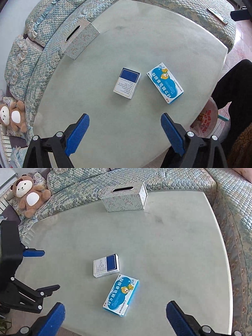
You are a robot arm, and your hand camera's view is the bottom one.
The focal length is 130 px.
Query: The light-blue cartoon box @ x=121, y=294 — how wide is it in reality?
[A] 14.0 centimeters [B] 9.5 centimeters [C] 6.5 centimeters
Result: [C]
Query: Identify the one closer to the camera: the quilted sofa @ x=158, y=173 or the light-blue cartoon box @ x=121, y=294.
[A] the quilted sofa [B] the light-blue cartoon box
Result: [B]
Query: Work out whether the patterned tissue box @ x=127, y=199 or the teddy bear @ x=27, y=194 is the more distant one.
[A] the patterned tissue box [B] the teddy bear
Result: [B]
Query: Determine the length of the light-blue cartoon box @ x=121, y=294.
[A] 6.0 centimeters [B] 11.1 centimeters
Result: [B]
